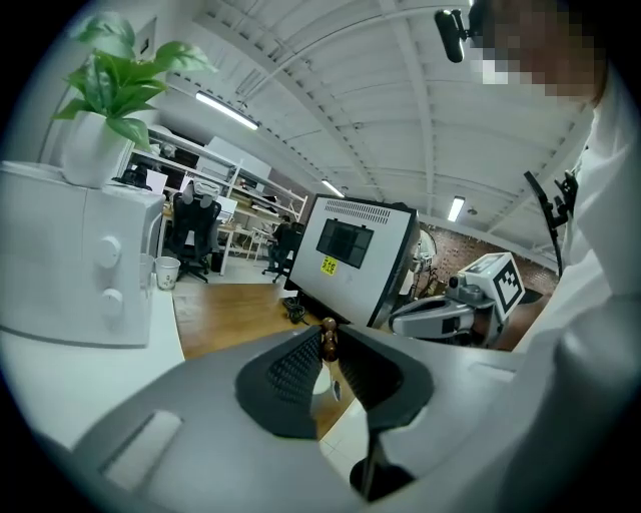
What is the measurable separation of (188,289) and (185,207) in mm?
1262

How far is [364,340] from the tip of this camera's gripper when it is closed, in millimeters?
33

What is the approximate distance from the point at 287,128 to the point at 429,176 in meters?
2.85

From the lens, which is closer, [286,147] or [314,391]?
[314,391]

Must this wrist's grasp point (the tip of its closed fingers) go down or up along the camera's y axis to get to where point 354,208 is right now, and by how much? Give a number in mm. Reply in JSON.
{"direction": "up", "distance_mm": 221}

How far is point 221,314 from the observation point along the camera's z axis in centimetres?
38.7

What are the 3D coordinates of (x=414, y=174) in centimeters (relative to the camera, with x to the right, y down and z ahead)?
(180.8, -162.7, 257.1)

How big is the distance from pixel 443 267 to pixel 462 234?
1040 millimetres

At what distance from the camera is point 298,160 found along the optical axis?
347.6 centimetres

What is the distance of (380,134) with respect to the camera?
76.72 inches

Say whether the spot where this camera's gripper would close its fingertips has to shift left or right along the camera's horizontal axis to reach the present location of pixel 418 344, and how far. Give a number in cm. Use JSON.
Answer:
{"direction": "right", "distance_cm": 4.0}

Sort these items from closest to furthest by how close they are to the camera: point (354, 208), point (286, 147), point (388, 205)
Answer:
point (388, 205) → point (354, 208) → point (286, 147)

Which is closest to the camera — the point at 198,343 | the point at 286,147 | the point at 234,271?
the point at 198,343

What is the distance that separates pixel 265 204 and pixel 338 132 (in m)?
2.13

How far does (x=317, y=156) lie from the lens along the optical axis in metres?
3.25

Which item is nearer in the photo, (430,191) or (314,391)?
(314,391)

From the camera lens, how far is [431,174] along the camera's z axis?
214.7 cm

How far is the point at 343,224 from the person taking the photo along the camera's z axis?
0.54 meters

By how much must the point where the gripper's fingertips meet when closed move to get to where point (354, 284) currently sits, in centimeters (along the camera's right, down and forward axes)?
(9.1, 4.1, 38.1)

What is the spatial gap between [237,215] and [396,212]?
3.59 metres

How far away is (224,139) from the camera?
2673mm

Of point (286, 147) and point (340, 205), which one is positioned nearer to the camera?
point (340, 205)

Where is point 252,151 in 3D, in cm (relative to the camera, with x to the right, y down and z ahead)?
(-177.7, -259.6, 314.0)

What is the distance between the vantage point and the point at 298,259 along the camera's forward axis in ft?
2.15

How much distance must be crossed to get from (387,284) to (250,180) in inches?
142.36

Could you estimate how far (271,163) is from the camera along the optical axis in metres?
3.56

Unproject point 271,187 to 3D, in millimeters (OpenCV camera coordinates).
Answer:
(-1235, -1606, 3304)
